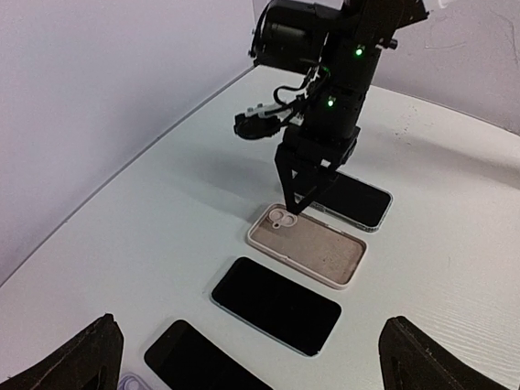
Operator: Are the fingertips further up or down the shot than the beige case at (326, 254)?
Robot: down
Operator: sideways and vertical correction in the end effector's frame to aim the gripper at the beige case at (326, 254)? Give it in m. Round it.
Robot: right 0.09m / down 0.16m
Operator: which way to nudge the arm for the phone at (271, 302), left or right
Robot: right
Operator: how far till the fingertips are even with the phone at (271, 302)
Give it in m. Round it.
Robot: 0.19m
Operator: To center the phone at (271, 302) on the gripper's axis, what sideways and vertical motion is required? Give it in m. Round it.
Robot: right 0.02m / down 0.19m
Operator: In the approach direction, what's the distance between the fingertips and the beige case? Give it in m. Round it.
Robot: 0.24m
